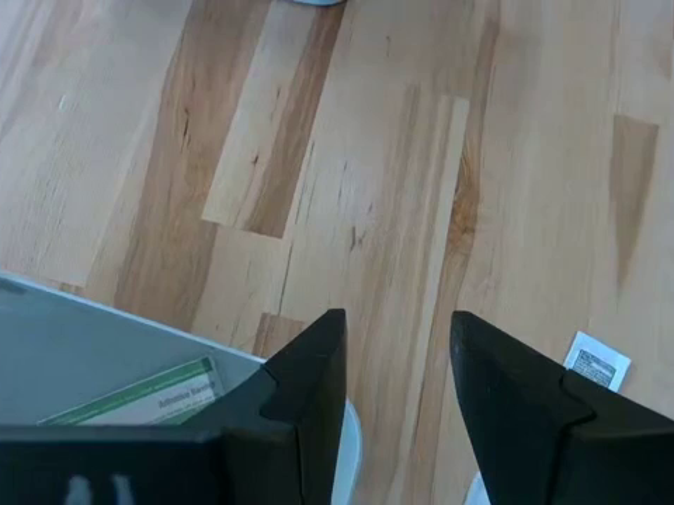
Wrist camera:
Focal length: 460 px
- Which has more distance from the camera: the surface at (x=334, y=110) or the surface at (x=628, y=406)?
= surface at (x=334, y=110)
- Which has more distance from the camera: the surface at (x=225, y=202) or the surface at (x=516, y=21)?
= surface at (x=516, y=21)
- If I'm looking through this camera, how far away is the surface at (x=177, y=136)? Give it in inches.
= 10.0
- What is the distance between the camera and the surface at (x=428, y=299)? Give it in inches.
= 9.5
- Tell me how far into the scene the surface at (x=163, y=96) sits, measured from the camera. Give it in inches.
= 10.2
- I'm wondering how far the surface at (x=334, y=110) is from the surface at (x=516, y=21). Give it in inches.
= 5.4
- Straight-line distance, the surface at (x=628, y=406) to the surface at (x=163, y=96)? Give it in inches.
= 10.4
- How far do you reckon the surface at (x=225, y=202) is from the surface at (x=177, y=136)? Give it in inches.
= 1.8
